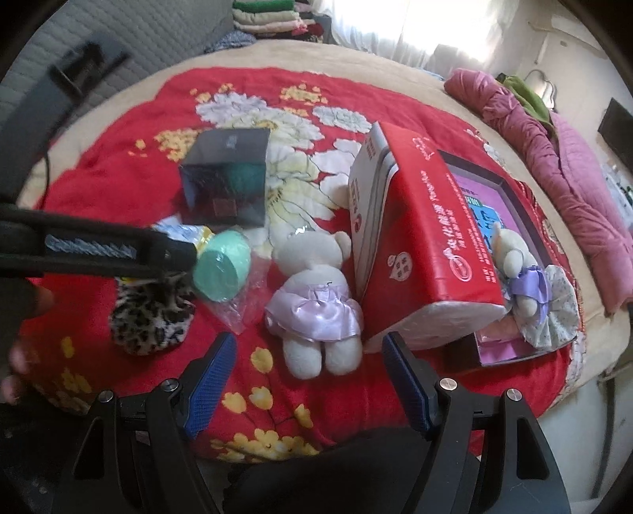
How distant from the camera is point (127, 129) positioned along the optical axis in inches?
10.62

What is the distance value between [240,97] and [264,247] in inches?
15.17

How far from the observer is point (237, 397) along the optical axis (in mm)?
144

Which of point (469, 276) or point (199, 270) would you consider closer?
point (469, 276)

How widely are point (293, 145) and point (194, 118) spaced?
0.704ft

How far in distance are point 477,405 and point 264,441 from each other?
140mm

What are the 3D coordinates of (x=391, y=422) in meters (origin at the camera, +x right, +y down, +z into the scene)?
(0.062, 0.119, 0.157)

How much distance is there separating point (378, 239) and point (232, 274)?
9.8 cm

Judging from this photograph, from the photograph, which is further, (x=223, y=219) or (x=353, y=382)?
(x=223, y=219)

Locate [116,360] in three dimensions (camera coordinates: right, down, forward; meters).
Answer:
(-0.144, 0.066, 0.128)

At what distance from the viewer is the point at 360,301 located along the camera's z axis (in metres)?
0.173

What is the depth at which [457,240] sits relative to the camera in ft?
0.403

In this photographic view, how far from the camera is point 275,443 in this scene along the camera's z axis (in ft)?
0.463

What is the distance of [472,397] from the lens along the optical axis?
0.200ft

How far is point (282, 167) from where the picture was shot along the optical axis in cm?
26.1

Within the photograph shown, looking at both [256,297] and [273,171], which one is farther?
[273,171]

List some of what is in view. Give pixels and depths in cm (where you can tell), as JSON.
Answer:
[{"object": "open pink box", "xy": [510, 351], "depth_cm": 17.4}, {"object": "floral scrunchie", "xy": [558, 312]}, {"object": "pink quilt", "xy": [573, 166]}]

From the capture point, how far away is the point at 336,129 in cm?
33.7
